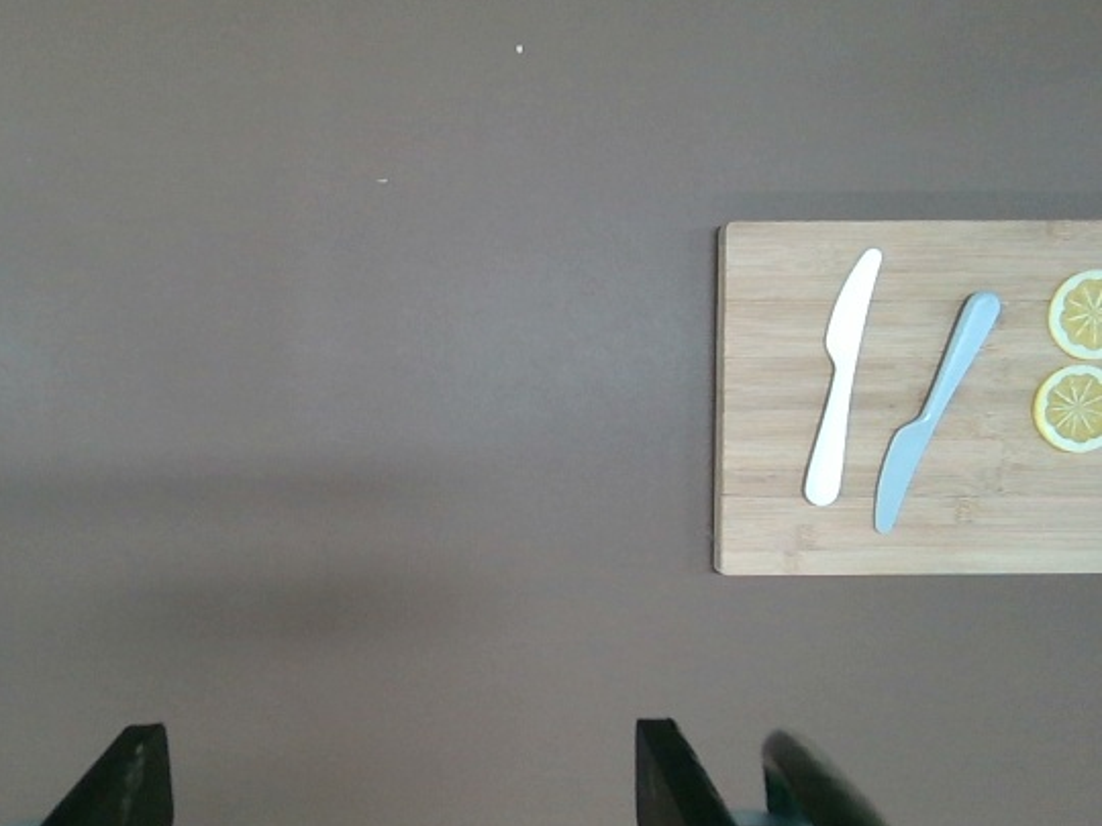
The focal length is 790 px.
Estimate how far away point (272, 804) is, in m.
0.56
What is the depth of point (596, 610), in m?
0.55
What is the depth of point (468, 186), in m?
0.53
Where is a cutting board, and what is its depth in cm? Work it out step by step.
Pixel: (1000, 502)
Edge pixels: (908, 223), (908, 572)
Apparent span = 572 - 223 = 349 px
Physical span ≈ 23.4 cm
Depth = focal length · physical span / apparent span = 790 · 23.4 / 349 = 53.0 cm
